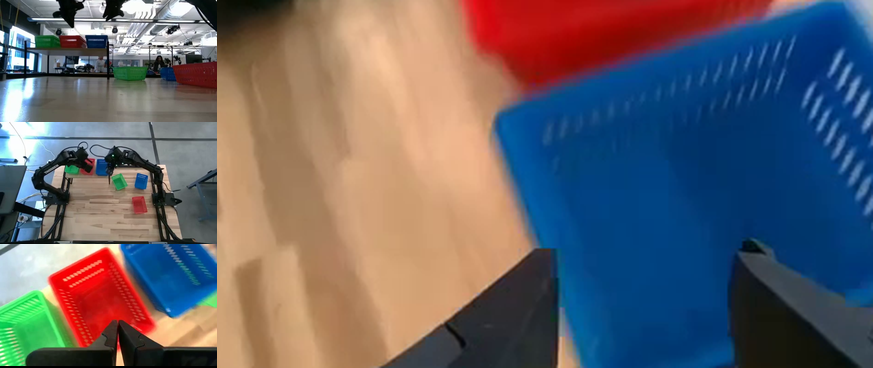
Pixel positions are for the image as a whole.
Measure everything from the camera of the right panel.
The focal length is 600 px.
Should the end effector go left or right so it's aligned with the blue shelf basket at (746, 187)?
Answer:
right
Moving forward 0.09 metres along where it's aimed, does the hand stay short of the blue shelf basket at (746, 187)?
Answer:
yep
